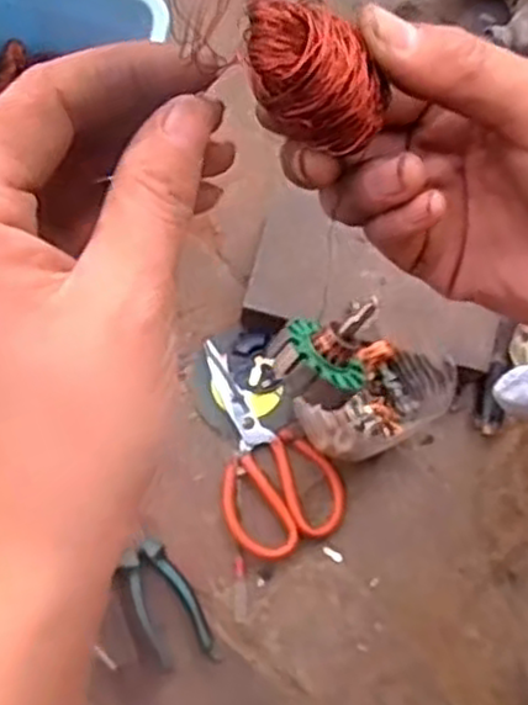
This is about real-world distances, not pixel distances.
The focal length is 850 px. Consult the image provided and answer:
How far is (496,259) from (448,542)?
0.552m

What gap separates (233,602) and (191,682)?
0.244 feet

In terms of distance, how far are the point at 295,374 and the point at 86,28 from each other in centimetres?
45.9

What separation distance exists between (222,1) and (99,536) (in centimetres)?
75.4

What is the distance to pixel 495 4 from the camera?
85.9 cm

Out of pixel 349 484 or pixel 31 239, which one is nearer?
pixel 31 239

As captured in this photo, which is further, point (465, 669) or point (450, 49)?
point (465, 669)

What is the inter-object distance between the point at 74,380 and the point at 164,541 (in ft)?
1.948

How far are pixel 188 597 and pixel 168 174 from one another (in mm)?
602

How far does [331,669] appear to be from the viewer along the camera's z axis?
29.65 inches

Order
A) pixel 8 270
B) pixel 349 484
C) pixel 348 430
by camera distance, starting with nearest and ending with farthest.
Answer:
1. pixel 8 270
2. pixel 348 430
3. pixel 349 484

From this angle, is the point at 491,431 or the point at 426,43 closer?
the point at 426,43

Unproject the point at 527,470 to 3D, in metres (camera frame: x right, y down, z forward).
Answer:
(0.241, 0.108, 0.793)

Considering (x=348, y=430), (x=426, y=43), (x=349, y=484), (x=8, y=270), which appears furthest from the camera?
(x=349, y=484)

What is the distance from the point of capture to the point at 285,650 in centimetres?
75.2

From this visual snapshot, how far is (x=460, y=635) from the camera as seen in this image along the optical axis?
768 mm

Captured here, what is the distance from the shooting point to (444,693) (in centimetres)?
75.9

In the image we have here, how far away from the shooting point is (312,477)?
2.544 ft

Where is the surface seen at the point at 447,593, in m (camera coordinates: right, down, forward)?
(0.162, 0.213, 0.769)

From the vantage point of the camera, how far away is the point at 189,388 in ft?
2.574

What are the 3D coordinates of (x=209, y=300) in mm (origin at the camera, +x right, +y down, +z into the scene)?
(-52, -50, 808)

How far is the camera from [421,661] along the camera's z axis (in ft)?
2.495

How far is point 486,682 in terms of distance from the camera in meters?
0.766
